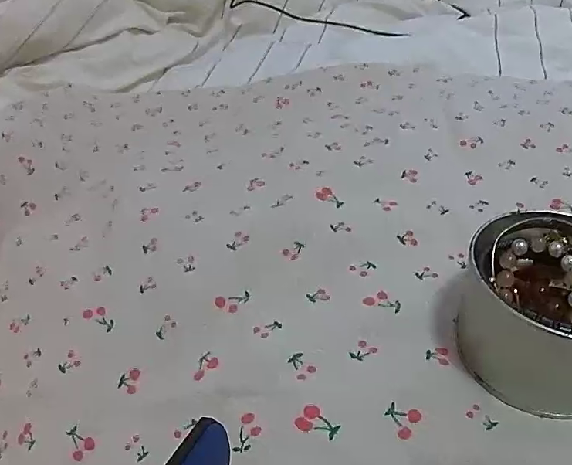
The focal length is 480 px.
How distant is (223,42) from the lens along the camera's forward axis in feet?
2.16

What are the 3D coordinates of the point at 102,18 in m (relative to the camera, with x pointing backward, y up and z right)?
(-0.595, 0.301, -0.277)

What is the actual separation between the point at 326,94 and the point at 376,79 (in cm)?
5.8

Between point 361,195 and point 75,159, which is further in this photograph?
point 75,159

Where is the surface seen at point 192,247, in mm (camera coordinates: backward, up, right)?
(-279, -8, -56)

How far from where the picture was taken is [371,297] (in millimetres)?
235

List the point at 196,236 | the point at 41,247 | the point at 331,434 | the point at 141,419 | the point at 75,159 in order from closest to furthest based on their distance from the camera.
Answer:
the point at 331,434
the point at 141,419
the point at 196,236
the point at 41,247
the point at 75,159

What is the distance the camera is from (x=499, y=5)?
649mm

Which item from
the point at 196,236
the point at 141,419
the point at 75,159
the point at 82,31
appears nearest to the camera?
the point at 141,419

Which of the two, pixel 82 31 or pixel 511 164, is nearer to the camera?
pixel 511 164

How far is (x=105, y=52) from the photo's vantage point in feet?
1.94

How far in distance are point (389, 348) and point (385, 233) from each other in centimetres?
8.5

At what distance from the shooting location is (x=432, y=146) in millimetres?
352

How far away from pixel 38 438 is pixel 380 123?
1.092 feet

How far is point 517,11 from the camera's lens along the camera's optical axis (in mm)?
528

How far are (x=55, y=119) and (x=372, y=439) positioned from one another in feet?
1.44

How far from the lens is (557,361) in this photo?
0.504ft

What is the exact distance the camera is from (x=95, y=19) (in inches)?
23.10

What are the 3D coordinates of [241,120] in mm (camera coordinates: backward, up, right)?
(-446, 106, -46)

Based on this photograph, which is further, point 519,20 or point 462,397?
point 519,20

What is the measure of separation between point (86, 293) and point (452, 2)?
2.344 ft

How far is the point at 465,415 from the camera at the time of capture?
6.77 inches

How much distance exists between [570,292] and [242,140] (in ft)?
0.97
